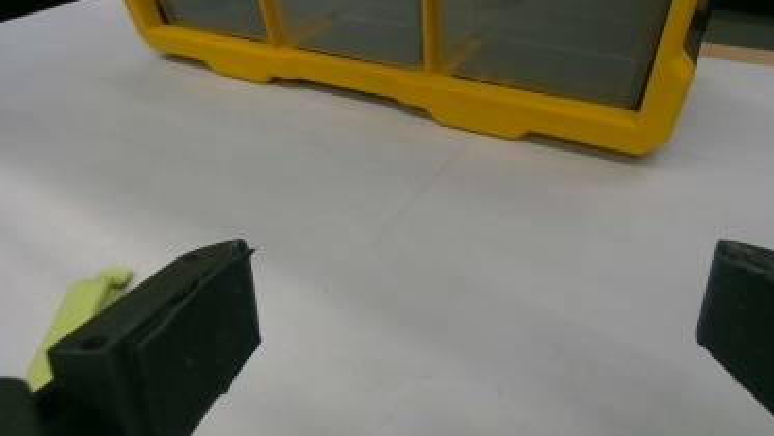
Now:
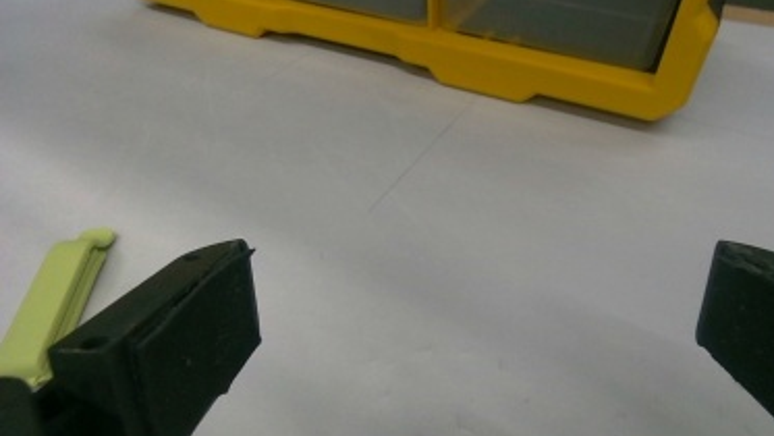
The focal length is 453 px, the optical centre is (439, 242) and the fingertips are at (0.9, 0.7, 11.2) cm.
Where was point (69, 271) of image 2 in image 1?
[88, 307]
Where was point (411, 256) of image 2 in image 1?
[412, 288]
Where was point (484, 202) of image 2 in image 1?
[481, 235]
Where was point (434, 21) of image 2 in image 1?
[431, 66]
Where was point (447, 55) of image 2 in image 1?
[443, 97]
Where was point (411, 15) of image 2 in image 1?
[409, 61]
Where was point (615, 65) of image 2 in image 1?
[601, 104]
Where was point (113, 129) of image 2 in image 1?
[127, 173]
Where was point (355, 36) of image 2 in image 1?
[357, 81]
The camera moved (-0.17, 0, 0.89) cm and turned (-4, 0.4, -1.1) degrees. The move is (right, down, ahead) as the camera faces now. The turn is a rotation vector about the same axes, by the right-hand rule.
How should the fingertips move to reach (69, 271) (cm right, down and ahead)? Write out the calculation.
Same point in image 1: (88, 307)
Lens distortion: small
Corrected for the turn = (88, 307) rotated by (4, -0.4, 1.1) degrees = (85, 269)
Parallax in x = 85 - 69 = 16 px
Pixels from centre = 85 - 439 = -354 px
Depth = (focal length * move right - pixels from centre * move ahead) / parallax = (453 * (-0.17) - (-354) * 0.89) / 16 = (-77.01 - (-315.06)) / 16 = 238.05 / 16 = 14.9 cm
Right of the camera = (x - centre x) * depth / focal length = (69 - 439) * 14.9 / 453 = -12.2 cm
Down from the camera = (y - centre y) * depth / focal length = (271 - 242) * 14.9 / 453 = 1.0 cm
From the fingertips = (right, down, depth) - fingertips = (-12.2, 1.0, 14.9) - (0.9, 0.7, 11.2) = (-13.1, 0.3, 3.7) cm
Would the fingertips close on that exact spot? no
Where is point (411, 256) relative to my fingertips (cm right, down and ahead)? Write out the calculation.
Same point in image 1: (412, 288)
Lens distortion: small
Corrected for the turn = (412, 288) rotated by (4, -0.4, 1.1) degrees = (408, 256)
Parallax in x = 408 - 411 = -3 px, too small to triangulate
Depth by eye ~ 17.6 cm
Right of the camera = (x - centre x) * depth / focal length = (411 - 439) * 17.6 / 453 = -1.1 cm
Down from the camera = (y - centre y) * depth / focal length = (256 - 242) * 17.6 / 453 = 0.5 cm
From the fingertips = (right, down, depth) - fingertips = (-1.1, 0.5, 17.6) - (0.9, 0.7, 11.2) = (-2.0, -0.2, 6.4) cm
Would the fingertips close on that exact spot? no
